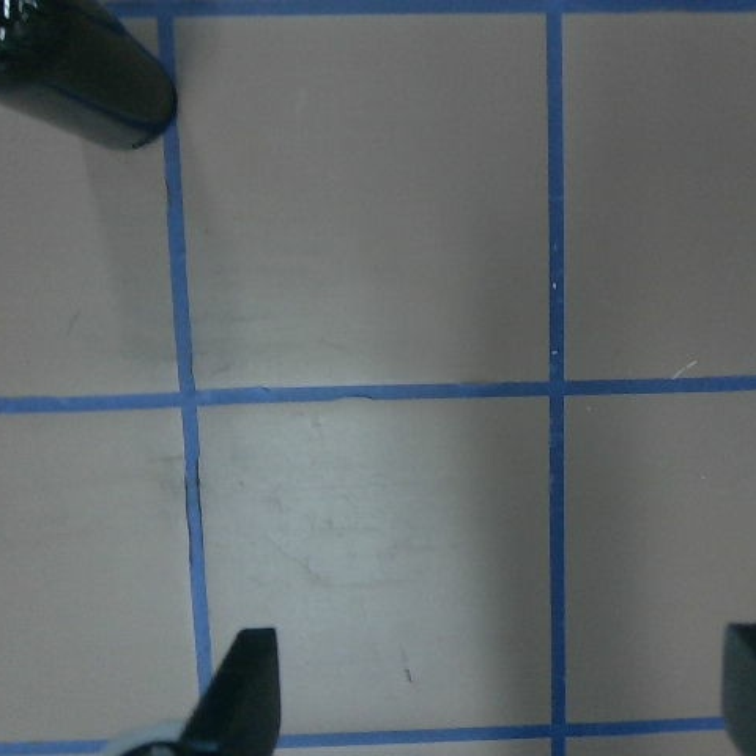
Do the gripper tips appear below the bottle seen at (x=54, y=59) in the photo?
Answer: Yes.
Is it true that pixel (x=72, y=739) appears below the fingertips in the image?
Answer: Yes.
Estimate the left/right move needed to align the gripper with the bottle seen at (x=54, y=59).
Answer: 0.180m to the left.
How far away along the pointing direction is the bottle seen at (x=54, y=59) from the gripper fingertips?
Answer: Roughly 0.174m.
